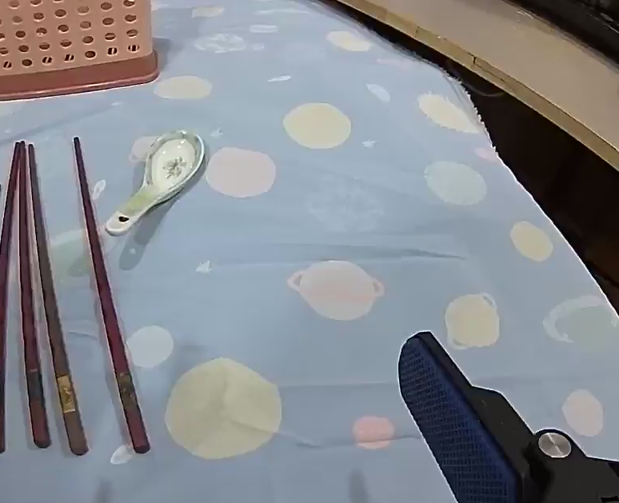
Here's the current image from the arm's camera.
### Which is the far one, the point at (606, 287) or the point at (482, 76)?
Farther: the point at (606, 287)

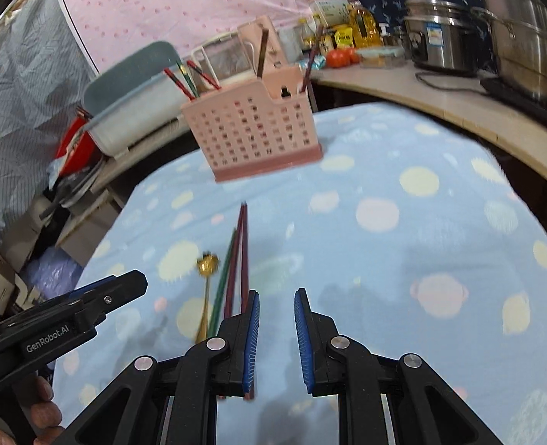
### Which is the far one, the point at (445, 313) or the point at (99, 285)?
Farther: the point at (445, 313)

